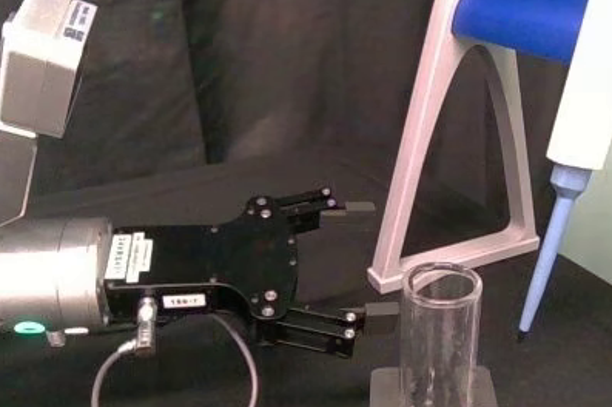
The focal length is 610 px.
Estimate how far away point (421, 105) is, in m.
0.465
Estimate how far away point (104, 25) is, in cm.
64.9
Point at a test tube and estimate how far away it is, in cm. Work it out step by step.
Position in the image: (441, 292)
Edges: (401, 385), (470, 388)
Apparent size = √((470 - 401)² + (388 - 385)²) = 69 px
Physical size ≈ 1.6 cm
Depth = focal length · physical size / apparent size = 610 · 1.6 / 69 = 14.1 cm
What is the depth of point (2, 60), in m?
0.211
